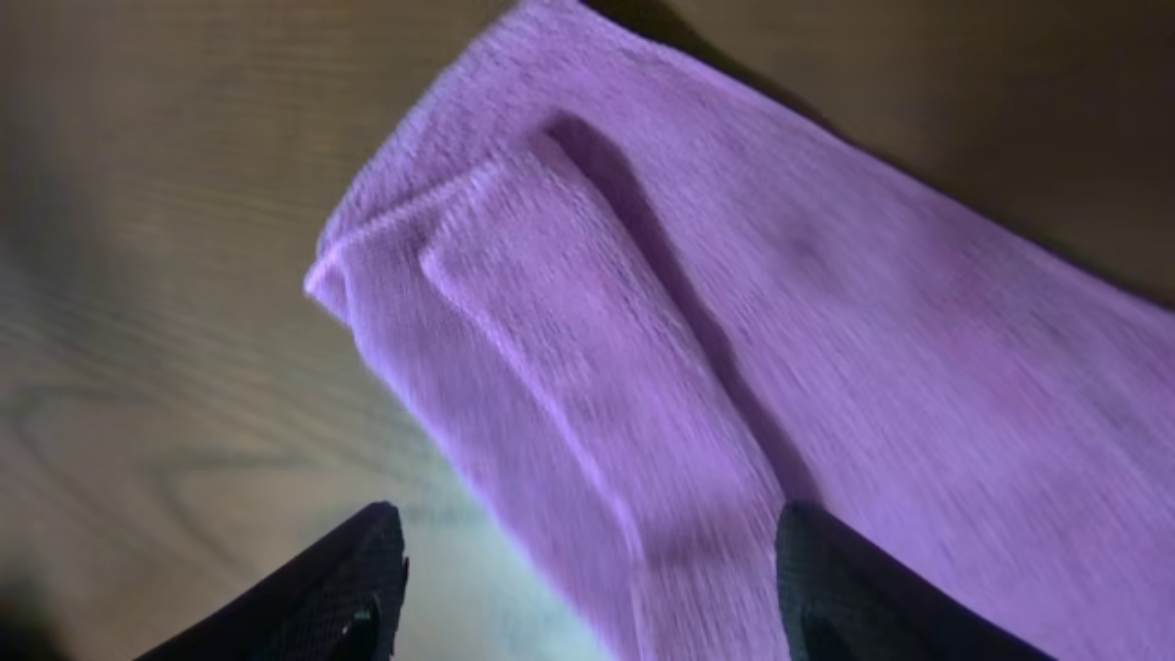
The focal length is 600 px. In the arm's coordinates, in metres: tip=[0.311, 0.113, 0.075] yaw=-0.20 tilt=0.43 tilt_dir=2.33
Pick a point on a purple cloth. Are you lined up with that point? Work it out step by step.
Purple cloth: pixel (691, 324)
Where the gripper would land: (683, 399)
Error right in the image ~ 0.000 m
Error up in the image ~ 0.021 m
Image right, in the arm's axes = (cos(yaw), sin(yaw)) = (cos(-0.20), sin(-0.20)) = (0.980, -0.199)
Image up, in the arm's axes = (-sin(yaw), cos(yaw)) = (0.199, 0.980)
Move = error right * image right + error up * image up = 0.000 * (0.980, -0.199) + 0.021 * (0.199, 0.980) = (0.004, 0.021) m
Goal = tip + move = (0.311, 0.113) + (0.004, 0.021) = (0.315, 0.134) m
Length of the move = sqrt(0.004**2 + 0.021**2) = 0.021 m
Lined up (within 0.02 m)? 0.021 >= 0.02, so no
